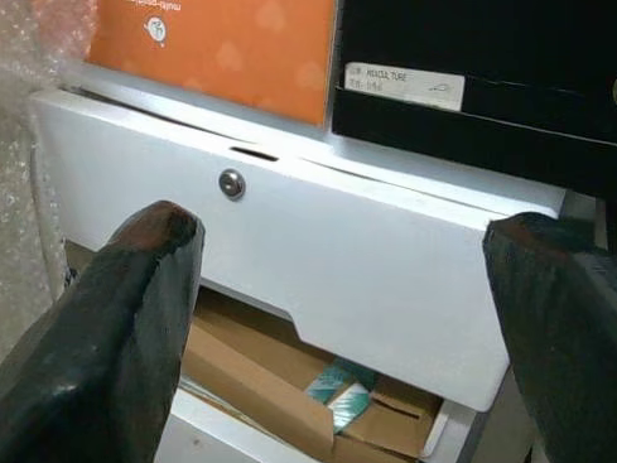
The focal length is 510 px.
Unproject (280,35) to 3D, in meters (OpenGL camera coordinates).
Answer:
(-0.017, 0.116, -0.296)

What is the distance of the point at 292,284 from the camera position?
35.8 cm

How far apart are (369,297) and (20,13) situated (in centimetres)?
28.9

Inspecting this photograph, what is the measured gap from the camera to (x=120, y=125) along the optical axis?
1.162ft

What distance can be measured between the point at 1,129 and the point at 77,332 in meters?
0.369

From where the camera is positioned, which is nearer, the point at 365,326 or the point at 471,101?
the point at 471,101

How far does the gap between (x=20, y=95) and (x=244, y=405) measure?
0.321m

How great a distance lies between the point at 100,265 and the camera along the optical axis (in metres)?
0.070

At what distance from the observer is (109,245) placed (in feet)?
0.247

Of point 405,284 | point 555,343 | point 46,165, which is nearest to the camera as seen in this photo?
point 555,343

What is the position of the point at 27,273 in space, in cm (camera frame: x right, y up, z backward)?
(-22.0, -3.2, -39.4)

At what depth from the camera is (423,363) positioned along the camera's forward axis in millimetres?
339

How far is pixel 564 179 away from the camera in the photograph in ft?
0.836

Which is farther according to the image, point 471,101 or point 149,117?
point 149,117

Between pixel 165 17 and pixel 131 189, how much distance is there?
0.419 ft

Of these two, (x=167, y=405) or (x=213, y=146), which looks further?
(x=213, y=146)

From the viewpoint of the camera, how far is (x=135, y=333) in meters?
0.062

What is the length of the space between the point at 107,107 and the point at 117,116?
17 millimetres

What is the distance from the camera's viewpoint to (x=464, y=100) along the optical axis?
0.846ft

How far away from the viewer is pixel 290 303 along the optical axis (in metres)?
0.368

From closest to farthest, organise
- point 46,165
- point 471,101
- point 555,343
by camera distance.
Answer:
point 555,343 < point 471,101 < point 46,165

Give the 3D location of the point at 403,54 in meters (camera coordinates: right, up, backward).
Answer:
(0.050, 0.093, -0.262)

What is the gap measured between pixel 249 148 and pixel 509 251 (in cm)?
26.2
